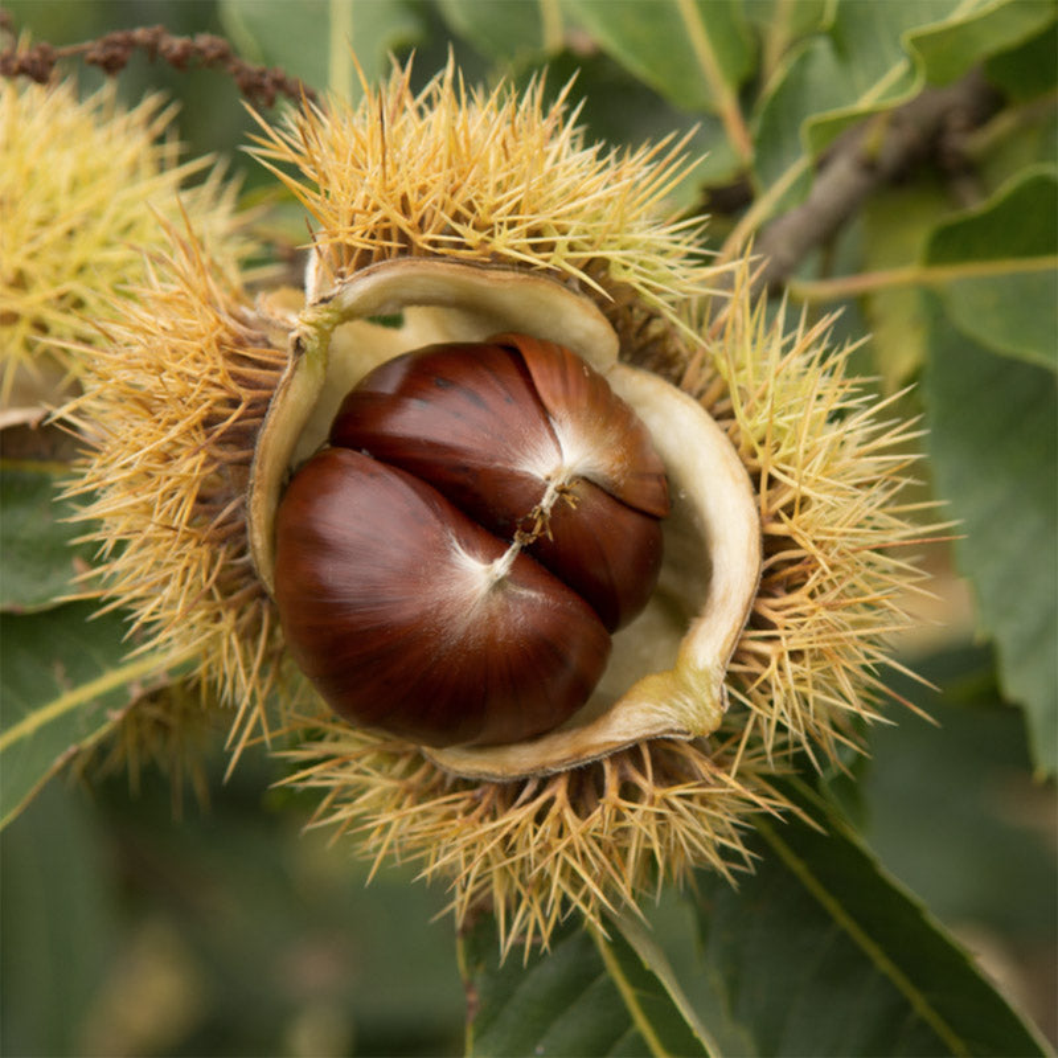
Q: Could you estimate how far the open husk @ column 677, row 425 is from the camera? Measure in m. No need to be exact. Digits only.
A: 0.16
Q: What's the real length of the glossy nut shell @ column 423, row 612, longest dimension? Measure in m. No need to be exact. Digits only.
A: 0.03
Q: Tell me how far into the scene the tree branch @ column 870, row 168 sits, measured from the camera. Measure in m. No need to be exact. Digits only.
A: 0.19
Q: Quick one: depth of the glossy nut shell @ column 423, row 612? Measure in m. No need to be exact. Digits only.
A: 0.14
